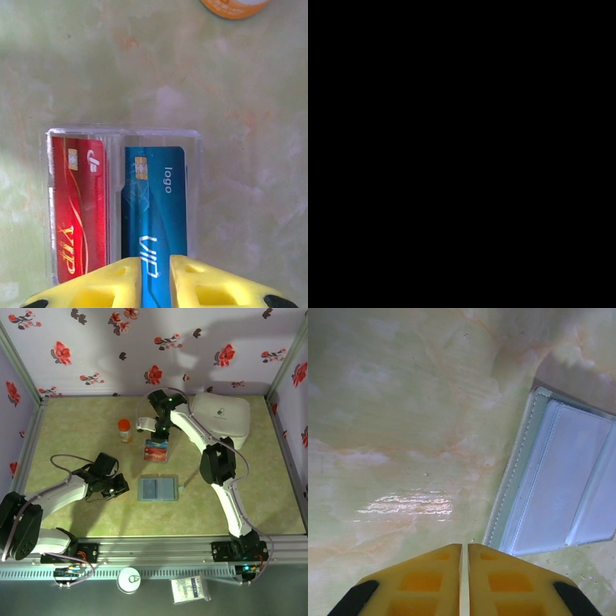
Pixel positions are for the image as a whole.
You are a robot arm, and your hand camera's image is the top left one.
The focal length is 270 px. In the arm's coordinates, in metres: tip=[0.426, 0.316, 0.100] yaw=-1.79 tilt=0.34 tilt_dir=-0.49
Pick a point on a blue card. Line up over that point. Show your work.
Blue card: pixel (152, 204)
Going straight down, the gripper lands at: (148, 235)
Error right in the picture ≈ 0.002 m
Error up in the picture ≈ 0.015 m
Picture right, in the arm's axes = (cos(yaw), sin(yaw)) = (cos(-1.79), sin(-1.79)) = (-0.217, -0.976)
Picture up, in the arm's axes = (-sin(yaw), cos(yaw)) = (0.976, -0.217)
Move = error right * picture right + error up * picture up = 0.002 * (-0.217, -0.976) + 0.015 * (0.976, -0.217) = (0.014, -0.005) m
Target = tip + move = (0.426, 0.316) + (0.014, -0.005) = (0.440, 0.311) m
Length of the move = sqrt(0.014^2 + (-0.005)^2) = 0.015 m
Lined up to begin with (within 0.02 m)? 0.015 < 0.02, so yes
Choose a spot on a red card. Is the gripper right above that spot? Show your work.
Red card: pixel (76, 204)
Going straight down, the gripper lands at: (148, 235)
Error right in the picture ≈ -0.036 m
Error up in the picture ≈ 0.011 m
Picture right, in the arm's axes = (cos(yaw), sin(yaw)) = (cos(-1.79), sin(-1.79)) = (-0.217, -0.976)
Picture up, in the arm's axes = (-sin(yaw), cos(yaw)) = (0.976, -0.217)
Move = error right * picture right + error up * picture up = -0.036 * (-0.217, -0.976) + 0.011 * (0.976, -0.217) = (0.019, 0.033) m
Target = tip + move = (0.426, 0.316) + (0.019, 0.033) = (0.445, 0.349) m
Length of the move = sqrt(0.019^2 + 0.033^2) = 0.038 m
Lined up (within 0.02 m)? 0.038 >= 0.02, so no
